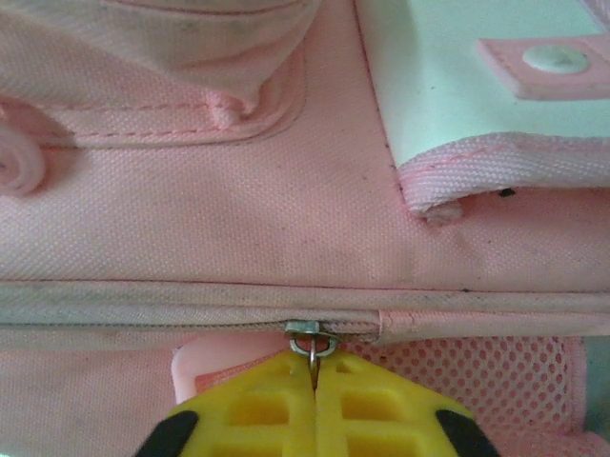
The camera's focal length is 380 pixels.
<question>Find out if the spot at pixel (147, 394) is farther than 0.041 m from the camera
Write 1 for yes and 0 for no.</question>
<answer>1</answer>
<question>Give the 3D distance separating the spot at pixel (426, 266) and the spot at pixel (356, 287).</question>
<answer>0.016 m</answer>
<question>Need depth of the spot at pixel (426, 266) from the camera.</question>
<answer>0.085 m</answer>
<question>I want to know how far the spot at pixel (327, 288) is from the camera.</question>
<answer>0.084 m</answer>
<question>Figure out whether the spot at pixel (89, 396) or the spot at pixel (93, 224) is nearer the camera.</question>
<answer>The spot at pixel (93, 224)</answer>
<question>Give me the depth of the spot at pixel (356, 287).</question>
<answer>0.085 m</answer>
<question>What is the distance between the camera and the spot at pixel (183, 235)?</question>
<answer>0.079 m</answer>
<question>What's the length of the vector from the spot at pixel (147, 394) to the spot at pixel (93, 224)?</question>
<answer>0.051 m</answer>
